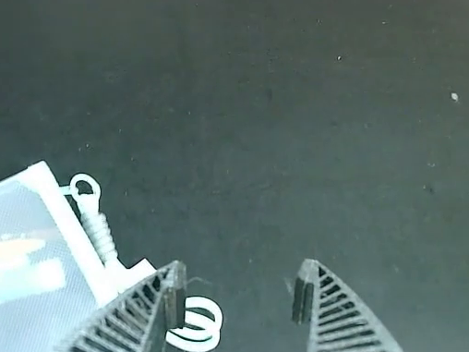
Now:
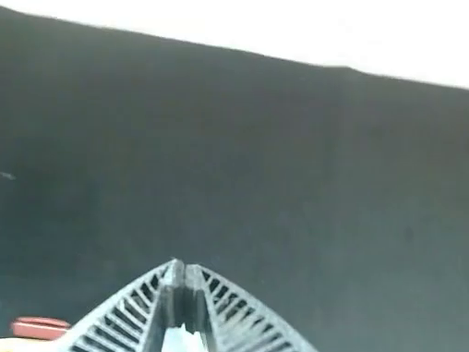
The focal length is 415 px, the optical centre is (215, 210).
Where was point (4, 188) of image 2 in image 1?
out of view
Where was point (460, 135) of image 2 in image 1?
out of view
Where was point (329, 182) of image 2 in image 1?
[183, 38]
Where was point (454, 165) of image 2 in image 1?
[305, 4]
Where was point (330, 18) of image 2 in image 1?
out of view
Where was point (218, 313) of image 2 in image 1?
on the gripper
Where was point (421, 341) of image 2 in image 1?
[297, 173]
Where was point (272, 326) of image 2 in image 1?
on the gripper
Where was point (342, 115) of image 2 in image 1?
out of view
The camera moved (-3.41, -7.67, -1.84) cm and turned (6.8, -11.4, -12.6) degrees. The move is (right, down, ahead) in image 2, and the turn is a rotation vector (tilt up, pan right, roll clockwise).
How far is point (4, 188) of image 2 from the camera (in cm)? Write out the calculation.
Match in image 1: out of view, so can't triangulate
Depth ≈ 38.1 cm
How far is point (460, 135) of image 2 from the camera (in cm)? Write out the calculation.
Match in image 1: out of view, so can't triangulate
Depth ≈ 43.5 cm
